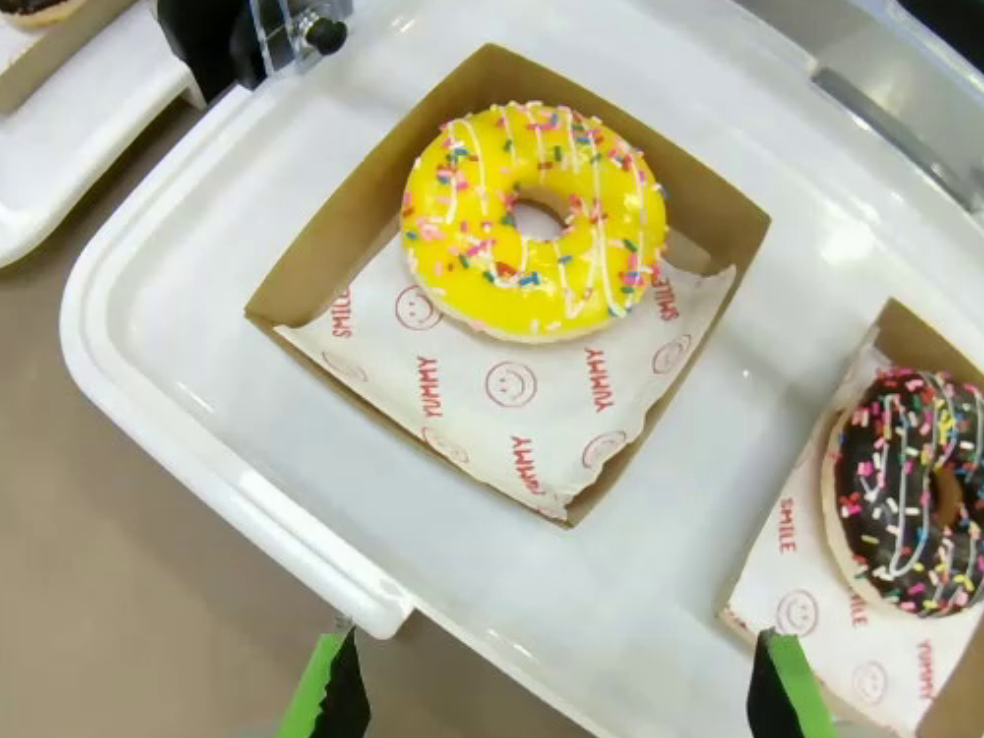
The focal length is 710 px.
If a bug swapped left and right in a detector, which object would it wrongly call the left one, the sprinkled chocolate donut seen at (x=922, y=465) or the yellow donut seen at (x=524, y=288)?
The sprinkled chocolate donut
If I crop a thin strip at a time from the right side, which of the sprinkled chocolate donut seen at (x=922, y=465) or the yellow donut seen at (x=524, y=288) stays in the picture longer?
The yellow donut
